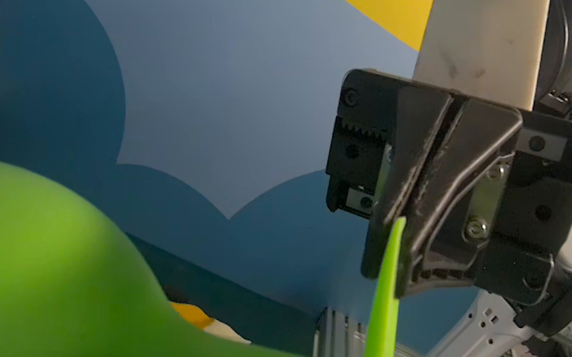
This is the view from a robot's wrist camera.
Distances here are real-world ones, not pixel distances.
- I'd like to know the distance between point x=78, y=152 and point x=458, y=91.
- 76.9 cm
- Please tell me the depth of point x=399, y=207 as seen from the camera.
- 14.5 cm
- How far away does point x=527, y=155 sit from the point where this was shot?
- 16.6 cm
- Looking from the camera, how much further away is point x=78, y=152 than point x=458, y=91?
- 64.4 cm
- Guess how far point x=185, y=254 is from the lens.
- 87.2 cm
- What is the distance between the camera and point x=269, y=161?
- 77.1 cm
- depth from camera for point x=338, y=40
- 67.0 cm
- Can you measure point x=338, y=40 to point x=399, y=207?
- 56.8 cm
